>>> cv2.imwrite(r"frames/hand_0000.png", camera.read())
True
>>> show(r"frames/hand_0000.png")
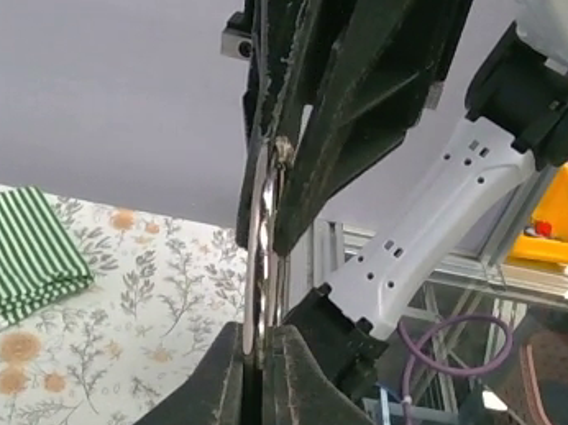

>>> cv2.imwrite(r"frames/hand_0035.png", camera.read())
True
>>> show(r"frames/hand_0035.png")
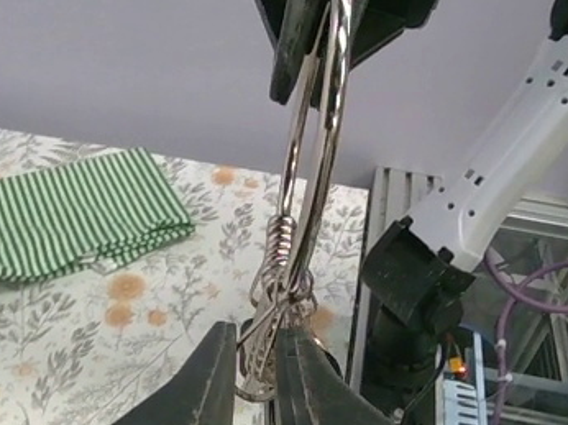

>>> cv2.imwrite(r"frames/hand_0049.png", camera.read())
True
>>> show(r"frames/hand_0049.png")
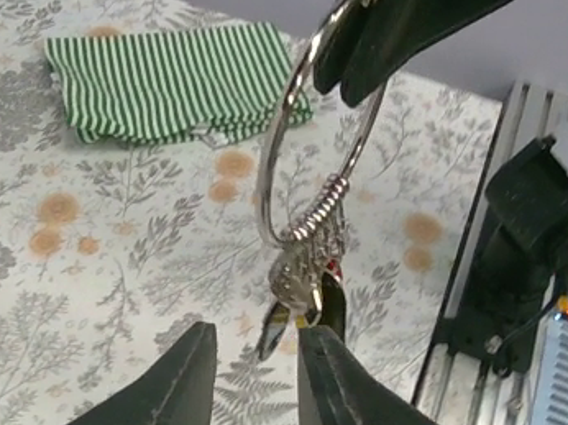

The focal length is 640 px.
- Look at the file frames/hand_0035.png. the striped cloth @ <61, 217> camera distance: 0.734 meters
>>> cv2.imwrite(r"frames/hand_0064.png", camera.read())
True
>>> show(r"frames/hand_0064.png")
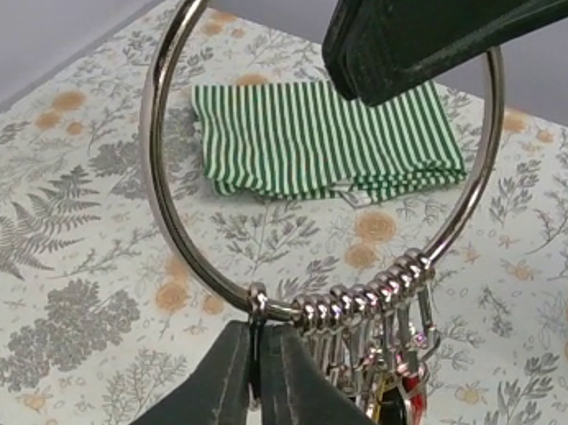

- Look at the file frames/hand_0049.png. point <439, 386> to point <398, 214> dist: 0.189 meters
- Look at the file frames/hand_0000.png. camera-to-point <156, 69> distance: 0.758 meters
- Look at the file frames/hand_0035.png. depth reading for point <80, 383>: 0.577 meters
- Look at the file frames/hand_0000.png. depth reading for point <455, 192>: 0.516 meters
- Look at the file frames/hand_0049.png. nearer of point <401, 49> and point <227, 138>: point <401, 49>
